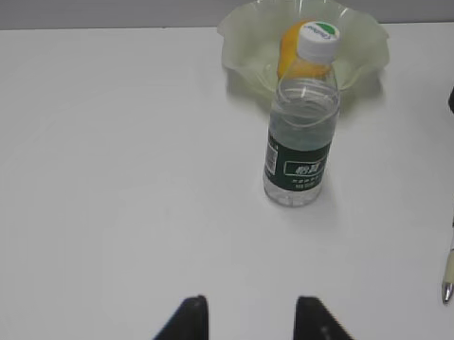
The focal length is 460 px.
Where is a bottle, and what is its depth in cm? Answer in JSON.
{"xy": [306, 103], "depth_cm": 36.6}
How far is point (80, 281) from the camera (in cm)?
39.2
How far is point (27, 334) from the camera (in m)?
0.359
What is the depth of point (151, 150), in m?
0.503
